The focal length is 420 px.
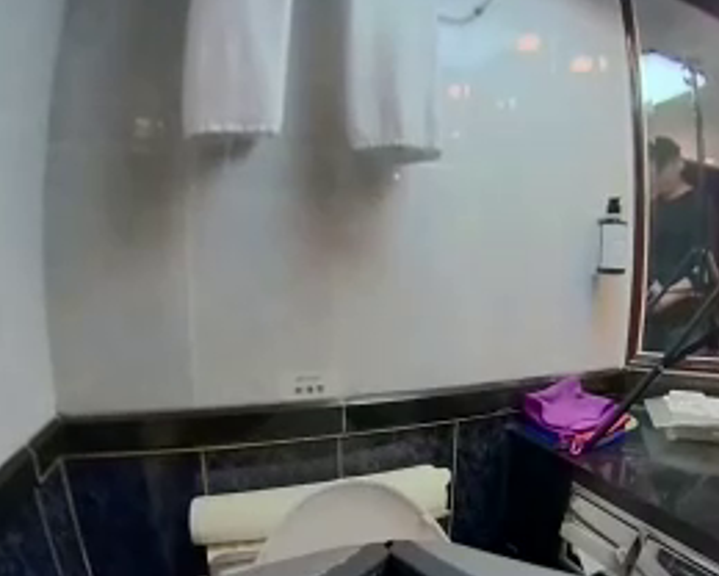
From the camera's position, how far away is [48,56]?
0.517m

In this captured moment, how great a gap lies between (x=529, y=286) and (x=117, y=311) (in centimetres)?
73.5

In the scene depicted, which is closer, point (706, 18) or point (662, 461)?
point (662, 461)

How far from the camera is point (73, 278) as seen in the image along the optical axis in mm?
567

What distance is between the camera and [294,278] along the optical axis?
0.663m

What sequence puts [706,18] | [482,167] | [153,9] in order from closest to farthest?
[153,9]
[482,167]
[706,18]

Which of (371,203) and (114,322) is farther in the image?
(371,203)

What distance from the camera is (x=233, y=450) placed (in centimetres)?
64.2

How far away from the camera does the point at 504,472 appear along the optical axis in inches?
31.49

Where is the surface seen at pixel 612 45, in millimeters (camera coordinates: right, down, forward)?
(599, -604, 852)

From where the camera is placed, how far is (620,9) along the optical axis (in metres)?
0.861

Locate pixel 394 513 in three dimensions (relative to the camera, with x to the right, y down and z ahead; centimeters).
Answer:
(4.5, 30.7, 51.7)

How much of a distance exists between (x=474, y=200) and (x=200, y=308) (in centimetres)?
51.0

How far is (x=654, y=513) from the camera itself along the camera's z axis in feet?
1.499

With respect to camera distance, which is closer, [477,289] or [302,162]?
[302,162]

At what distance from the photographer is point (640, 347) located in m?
0.882

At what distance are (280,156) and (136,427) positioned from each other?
1.582ft

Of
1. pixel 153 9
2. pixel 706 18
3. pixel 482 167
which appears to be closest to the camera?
pixel 153 9

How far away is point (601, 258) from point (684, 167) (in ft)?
1.600

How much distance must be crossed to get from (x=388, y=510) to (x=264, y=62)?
63.6 centimetres

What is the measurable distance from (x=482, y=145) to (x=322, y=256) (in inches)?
14.59

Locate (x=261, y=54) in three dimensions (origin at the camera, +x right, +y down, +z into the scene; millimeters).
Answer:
(-136, -323, 541)

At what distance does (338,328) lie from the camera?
0.686 meters
